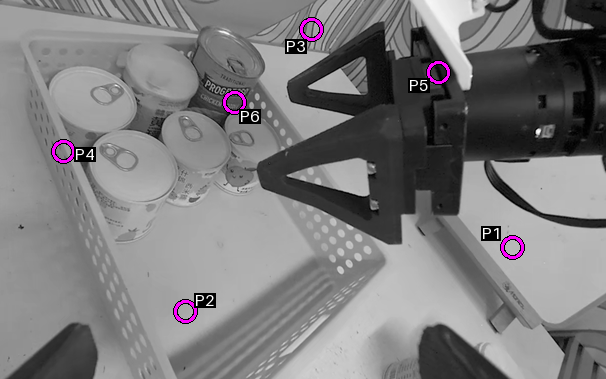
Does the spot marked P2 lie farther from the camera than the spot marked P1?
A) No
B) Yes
A
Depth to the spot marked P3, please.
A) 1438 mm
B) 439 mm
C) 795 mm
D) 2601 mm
C
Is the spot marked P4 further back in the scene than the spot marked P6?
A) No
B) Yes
A
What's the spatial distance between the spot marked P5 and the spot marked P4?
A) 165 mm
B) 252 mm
B
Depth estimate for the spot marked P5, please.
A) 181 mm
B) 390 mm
A
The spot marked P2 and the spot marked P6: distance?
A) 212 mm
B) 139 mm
A
